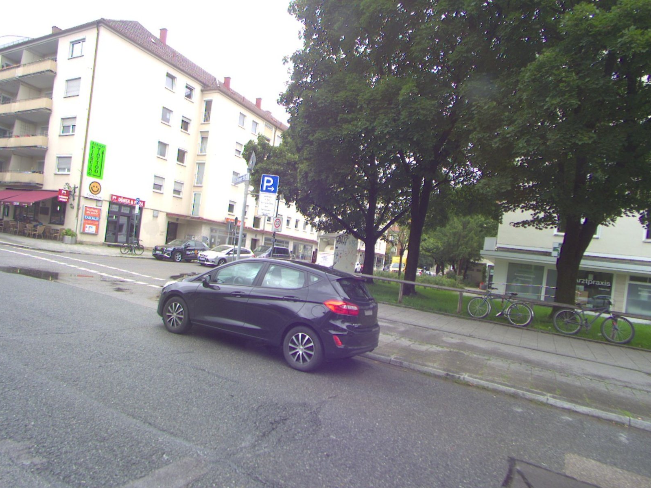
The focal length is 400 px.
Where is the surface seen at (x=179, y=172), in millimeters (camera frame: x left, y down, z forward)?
(12700, -5938, 34308)

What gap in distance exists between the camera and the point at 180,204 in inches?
1366

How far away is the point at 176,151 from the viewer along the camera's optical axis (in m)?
33.8

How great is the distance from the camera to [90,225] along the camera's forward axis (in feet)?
89.6

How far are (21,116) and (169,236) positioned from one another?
1446cm

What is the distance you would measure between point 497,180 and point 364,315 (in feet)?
20.5

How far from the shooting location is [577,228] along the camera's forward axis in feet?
41.2

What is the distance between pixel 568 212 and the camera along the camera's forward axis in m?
11.7

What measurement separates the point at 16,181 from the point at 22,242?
10.3 meters

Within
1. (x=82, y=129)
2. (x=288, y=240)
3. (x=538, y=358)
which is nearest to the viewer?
(x=538, y=358)

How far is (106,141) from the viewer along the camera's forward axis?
92.2 ft

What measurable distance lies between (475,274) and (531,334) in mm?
43206

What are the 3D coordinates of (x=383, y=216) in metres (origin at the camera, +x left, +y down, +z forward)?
(-3.27, -1.51, 23.16)

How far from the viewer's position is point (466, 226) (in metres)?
40.6

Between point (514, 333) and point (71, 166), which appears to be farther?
point (71, 166)

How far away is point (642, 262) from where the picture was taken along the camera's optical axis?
2290 centimetres

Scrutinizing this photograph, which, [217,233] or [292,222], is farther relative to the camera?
[292,222]

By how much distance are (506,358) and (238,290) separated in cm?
538

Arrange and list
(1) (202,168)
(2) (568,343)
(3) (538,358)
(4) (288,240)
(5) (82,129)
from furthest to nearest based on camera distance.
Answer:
(4) (288,240) → (1) (202,168) → (5) (82,129) → (2) (568,343) → (3) (538,358)

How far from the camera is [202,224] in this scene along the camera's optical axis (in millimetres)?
34902

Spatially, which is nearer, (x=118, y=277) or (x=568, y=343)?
(x=568, y=343)

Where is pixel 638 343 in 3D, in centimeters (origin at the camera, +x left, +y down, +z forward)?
(-801, 246, 1073)

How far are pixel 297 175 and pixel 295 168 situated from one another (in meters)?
0.56
